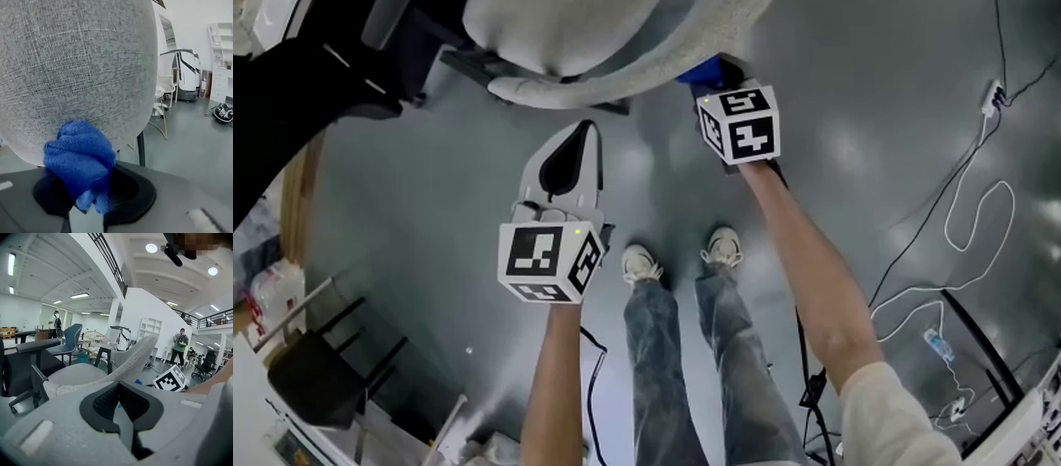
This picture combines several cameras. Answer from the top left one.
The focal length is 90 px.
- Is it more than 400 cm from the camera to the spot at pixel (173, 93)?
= Nope
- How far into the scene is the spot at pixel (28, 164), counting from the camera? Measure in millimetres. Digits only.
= 583
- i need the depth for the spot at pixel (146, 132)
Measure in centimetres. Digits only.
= 98.6
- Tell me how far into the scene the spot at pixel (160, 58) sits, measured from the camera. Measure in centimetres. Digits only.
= 121.9
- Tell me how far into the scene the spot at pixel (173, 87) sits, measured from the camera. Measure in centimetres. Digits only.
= 112.4
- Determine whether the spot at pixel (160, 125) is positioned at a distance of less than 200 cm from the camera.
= Yep
